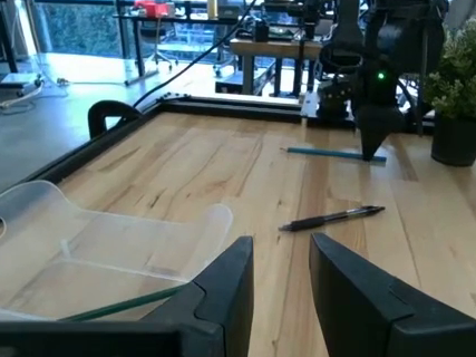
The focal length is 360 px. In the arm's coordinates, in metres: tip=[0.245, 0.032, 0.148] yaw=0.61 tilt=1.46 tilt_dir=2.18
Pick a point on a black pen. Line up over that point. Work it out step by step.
Black pen: pixel (368, 211)
Spot straight below the gripper: below the image
Error right in the image ≈ 0.143 m
Error up in the image ≈ 0.293 m
Image right, in the arm's axes = (cos(yaw), sin(yaw)) = (cos(0.61), sin(0.61)) = (0.820, 0.573)
Image up, in the arm's axes = (-sin(yaw), cos(yaw)) = (-0.573, 0.820)
Move = error right × image right + error up × image up = 0.143 × (0.820, 0.573) + 0.293 × (-0.573, 0.820) = (-0.051, 0.322) m
Target = tip + move = (0.245, 0.032) + (-0.051, 0.322) = (0.194, 0.354) m
Length of the move = √((-0.051)² + 0.322²) = 0.326 m
Lined up to begin with (within 0.02 m)? 0.326 ≥ 0.02, so no
